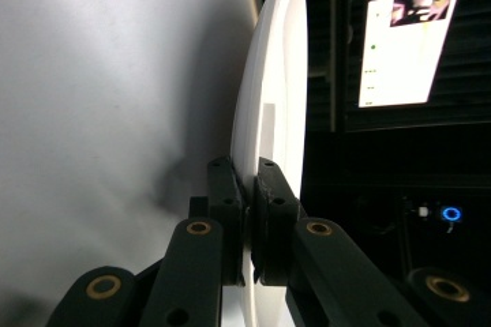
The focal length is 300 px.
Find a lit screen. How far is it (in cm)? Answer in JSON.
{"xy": [403, 47], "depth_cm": 131.1}
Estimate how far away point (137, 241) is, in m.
0.097
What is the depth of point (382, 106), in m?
1.544
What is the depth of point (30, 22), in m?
0.061
